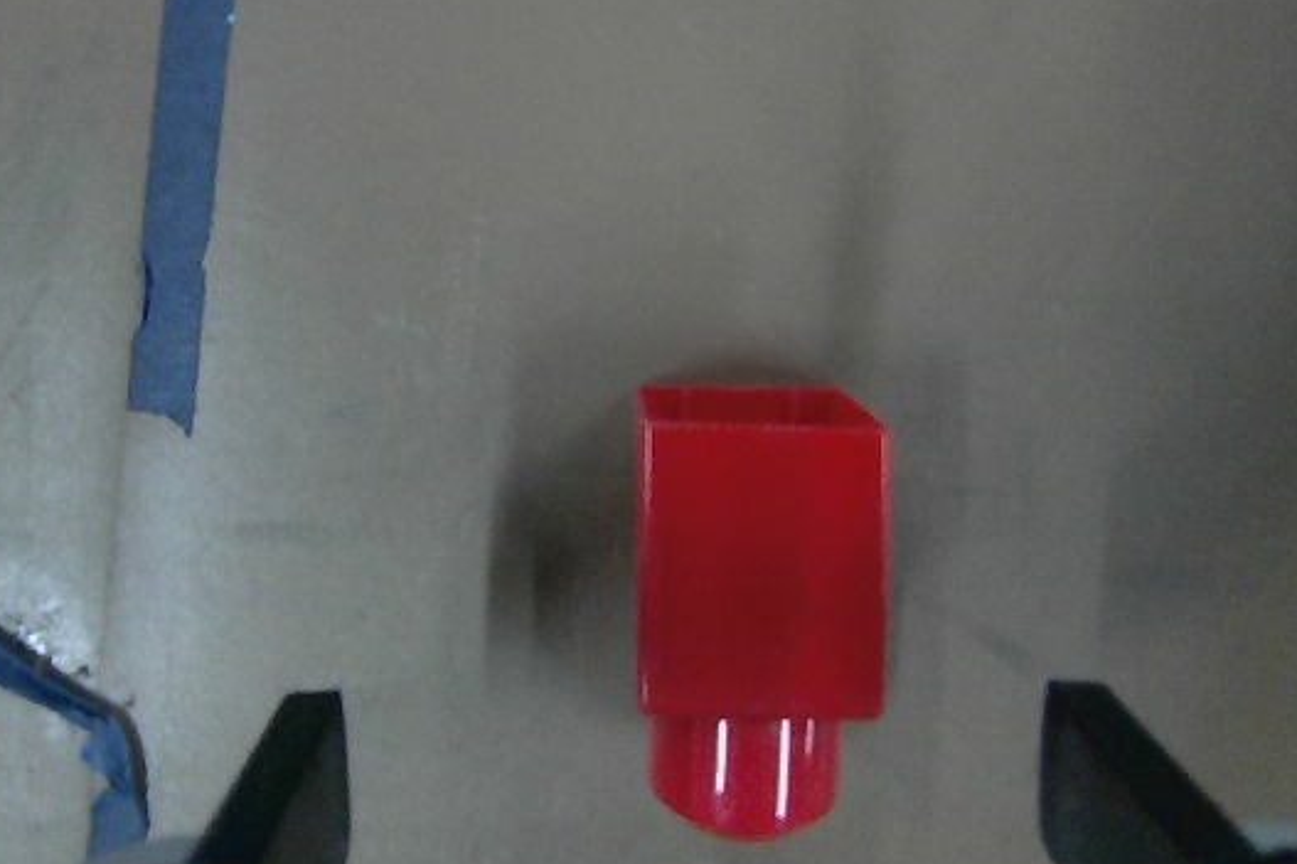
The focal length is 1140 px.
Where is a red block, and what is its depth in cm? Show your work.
Location: (764, 606)
Edge pixels: (762, 390), (762, 835)
Size in pixels = 835 - 390 = 445 px
Real size ≈ 5.9 cm
Distance from the camera = focal length * real size / size in pixels = 1140 * 5.9 / 445 = 15.1 cm
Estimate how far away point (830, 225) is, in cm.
17.1
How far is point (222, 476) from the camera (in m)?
0.17
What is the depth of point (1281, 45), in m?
0.17
